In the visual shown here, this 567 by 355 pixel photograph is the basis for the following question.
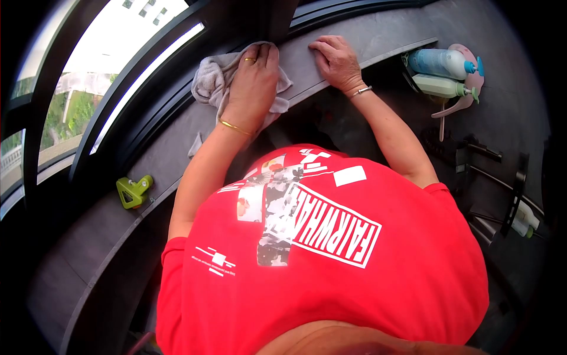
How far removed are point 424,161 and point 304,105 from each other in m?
0.987

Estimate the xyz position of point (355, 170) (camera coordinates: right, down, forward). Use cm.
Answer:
(9.0, -1.3, 19.6)

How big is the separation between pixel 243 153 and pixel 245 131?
1.035m

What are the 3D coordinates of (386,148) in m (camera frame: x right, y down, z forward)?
(0.209, -0.064, 0.300)

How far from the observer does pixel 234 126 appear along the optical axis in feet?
0.918

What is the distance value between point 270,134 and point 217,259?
1.130 meters

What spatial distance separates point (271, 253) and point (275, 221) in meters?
0.044

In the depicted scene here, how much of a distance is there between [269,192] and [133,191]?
389 millimetres

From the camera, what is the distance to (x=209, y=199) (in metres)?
0.223

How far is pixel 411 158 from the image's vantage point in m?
0.253

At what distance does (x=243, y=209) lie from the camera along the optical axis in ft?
0.656

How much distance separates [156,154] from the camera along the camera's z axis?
361 millimetres

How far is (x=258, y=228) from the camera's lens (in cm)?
19.1

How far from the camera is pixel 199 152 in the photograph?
28.7cm

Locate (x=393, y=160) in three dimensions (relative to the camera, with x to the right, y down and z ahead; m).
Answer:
(0.220, -0.042, 0.292)

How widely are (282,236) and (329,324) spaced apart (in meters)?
0.101

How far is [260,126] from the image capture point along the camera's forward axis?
0.357 m

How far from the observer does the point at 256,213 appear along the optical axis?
7.78 inches
